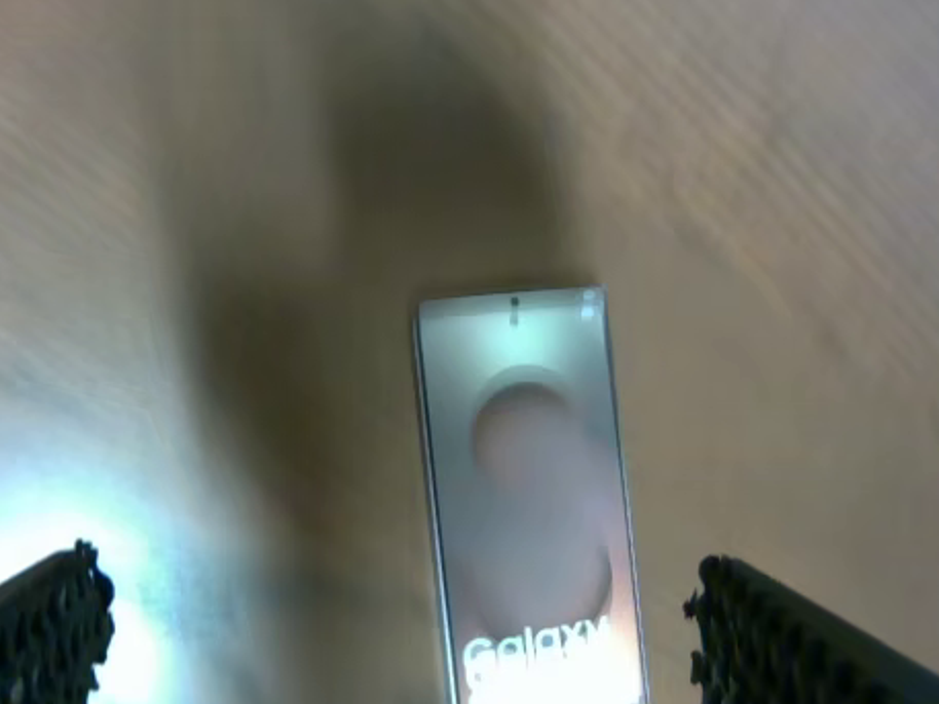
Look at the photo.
> In this image, how far are the gripper's fingertips from the phone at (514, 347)? (Unit: inches) Answer in JSON.
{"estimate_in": 6.2}
